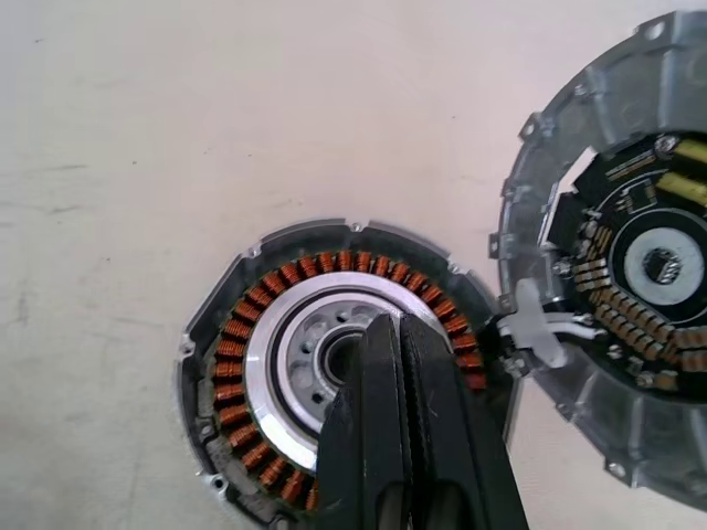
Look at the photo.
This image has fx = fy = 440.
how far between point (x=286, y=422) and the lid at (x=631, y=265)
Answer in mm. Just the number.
88
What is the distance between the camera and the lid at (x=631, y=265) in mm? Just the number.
94
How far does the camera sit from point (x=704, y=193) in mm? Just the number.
79
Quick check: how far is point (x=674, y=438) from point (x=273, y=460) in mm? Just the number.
86
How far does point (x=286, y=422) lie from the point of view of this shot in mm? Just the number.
108
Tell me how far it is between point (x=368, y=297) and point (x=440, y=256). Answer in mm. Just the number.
28
